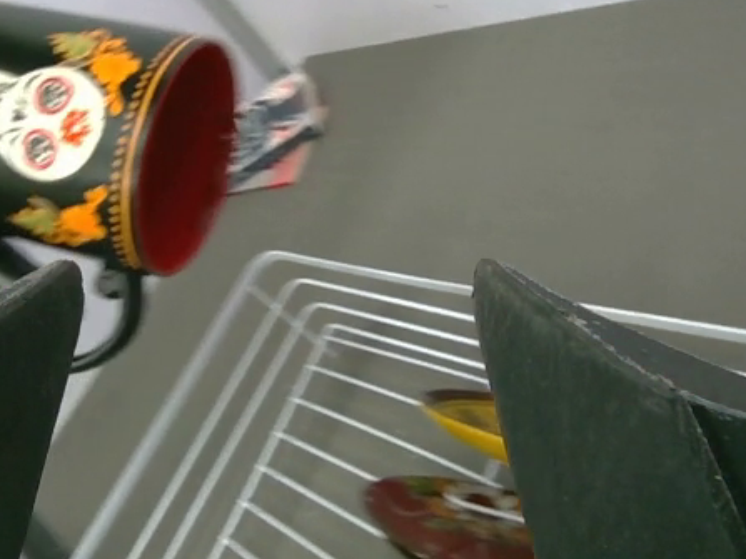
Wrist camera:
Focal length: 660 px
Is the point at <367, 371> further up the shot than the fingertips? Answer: No.
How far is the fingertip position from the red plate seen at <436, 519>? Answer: 24.8cm, roughly.
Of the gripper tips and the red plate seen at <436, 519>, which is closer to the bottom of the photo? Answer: The red plate seen at <436, 519> is closer to the bottom edge than the gripper tips.
